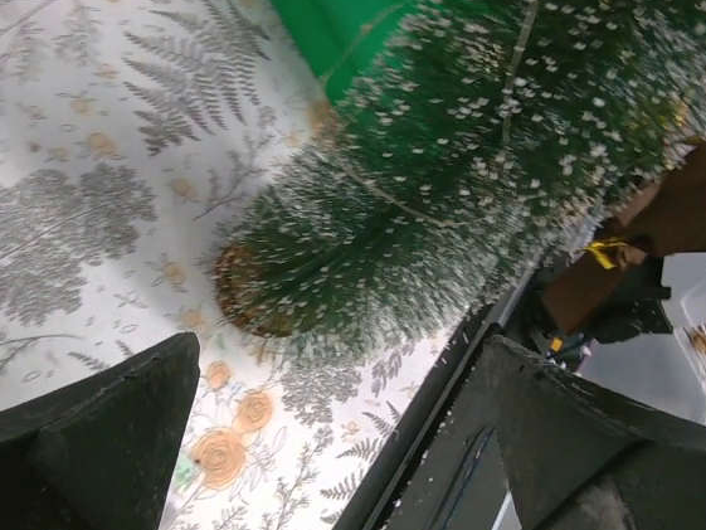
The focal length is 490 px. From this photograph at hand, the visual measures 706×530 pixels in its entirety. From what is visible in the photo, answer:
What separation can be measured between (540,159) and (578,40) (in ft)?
0.11

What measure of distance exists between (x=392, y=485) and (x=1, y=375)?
30.7 centimetres

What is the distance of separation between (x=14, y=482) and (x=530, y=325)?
0.56 metres

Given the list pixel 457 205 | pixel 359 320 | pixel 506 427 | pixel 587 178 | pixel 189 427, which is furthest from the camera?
pixel 189 427

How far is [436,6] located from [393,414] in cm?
35.6

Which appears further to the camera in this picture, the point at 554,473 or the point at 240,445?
the point at 240,445

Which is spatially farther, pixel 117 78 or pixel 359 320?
pixel 117 78

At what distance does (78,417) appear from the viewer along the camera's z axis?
3.25 inches

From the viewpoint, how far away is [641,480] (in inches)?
2.70

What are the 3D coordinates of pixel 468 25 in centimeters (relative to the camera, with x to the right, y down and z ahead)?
(3.3, -6.7, 14.0)

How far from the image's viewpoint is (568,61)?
132mm

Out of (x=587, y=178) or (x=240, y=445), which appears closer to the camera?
(x=587, y=178)

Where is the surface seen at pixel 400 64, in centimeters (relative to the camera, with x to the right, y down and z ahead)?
(1.5, -6.4, 15.8)

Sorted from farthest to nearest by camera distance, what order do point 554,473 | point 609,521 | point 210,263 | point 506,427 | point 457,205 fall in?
point 210,263
point 457,205
point 506,427
point 554,473
point 609,521

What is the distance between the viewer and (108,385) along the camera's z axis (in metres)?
0.10

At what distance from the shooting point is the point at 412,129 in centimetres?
16.4

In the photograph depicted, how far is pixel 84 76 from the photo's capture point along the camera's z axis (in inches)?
12.71

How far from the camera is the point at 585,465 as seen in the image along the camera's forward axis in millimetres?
84

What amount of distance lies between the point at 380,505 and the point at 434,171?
34.0cm

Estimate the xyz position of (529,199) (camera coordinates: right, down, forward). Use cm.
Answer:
(5.7, -2.1, 15.9)

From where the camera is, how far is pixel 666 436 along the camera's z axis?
73mm

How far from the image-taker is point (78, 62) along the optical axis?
32.2 cm

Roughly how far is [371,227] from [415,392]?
29.7cm
